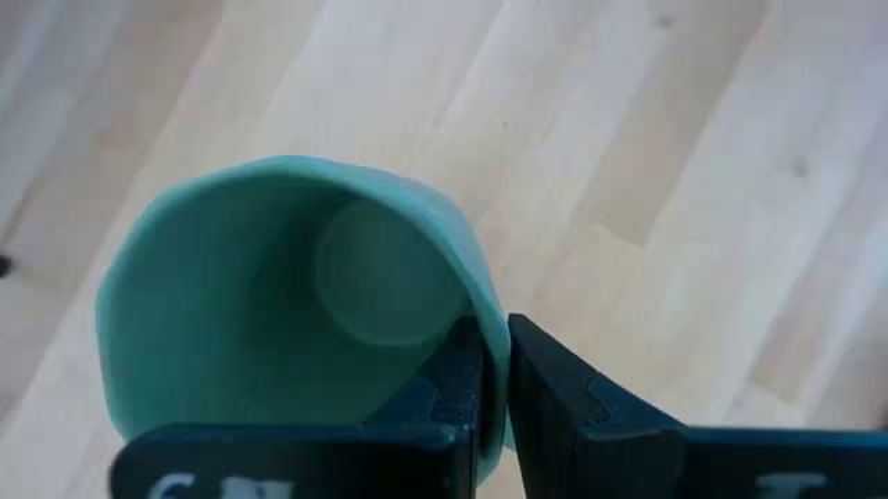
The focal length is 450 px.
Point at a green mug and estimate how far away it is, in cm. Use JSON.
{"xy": [297, 275], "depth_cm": 16.4}
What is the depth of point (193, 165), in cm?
26.1
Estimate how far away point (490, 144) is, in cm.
26.7
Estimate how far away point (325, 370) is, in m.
0.16
